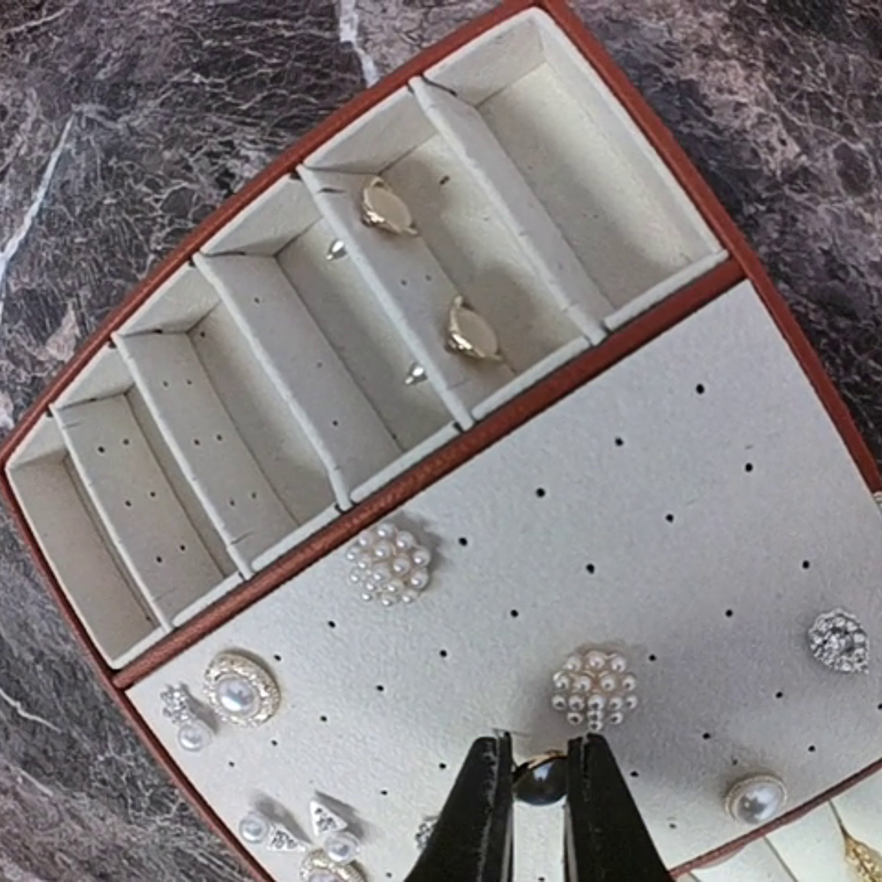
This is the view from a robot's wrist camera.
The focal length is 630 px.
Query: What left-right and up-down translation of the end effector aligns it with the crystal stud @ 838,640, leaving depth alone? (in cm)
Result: right by 5.0 / up by 1.8
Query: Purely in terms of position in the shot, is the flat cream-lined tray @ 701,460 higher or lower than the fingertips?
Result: higher
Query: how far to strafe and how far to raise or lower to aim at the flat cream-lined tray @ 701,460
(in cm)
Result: right by 2.4 / up by 4.5
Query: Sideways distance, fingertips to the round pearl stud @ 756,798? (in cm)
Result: right by 3.9
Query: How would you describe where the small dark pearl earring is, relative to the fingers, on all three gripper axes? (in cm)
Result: right by 0.0 / down by 0.3 / back by 0.1
